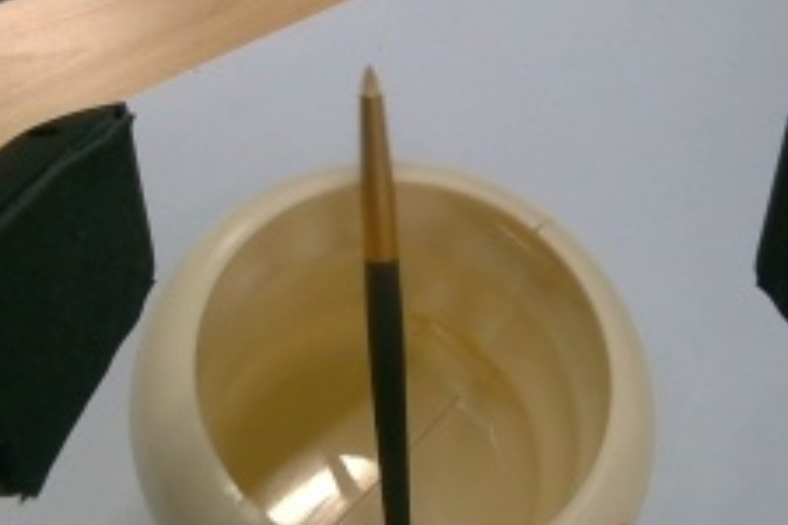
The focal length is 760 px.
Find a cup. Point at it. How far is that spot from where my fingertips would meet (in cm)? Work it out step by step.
Where the fingertips would meet: pixel (447, 188), depth ~ 10.8 cm
Cup: pixel (530, 379), depth ~ 19.7 cm
Ahead = object depth - fingertip depth = 19.7 - 10.8 = 8.9 cm
Right of the fingertips ~ 2.6 cm
Down from the fingertips ~ 4.6 cm
Total distance = sqrt(ahead**2 + right**2 + down**2) = sqrt(8.9**2 + 2.6**2 + 4.6**2) = 10.4 cm
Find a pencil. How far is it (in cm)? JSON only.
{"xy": [379, 204], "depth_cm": 16.2}
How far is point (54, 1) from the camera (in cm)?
34.6
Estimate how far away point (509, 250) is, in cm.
17.1
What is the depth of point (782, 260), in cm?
9.6
